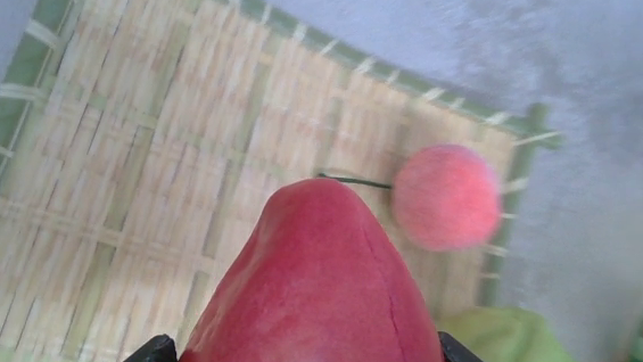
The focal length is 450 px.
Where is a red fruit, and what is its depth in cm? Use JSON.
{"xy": [446, 200], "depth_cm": 15.9}
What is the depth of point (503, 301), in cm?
22.1
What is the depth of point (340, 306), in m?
0.074
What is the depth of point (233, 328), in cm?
7.3
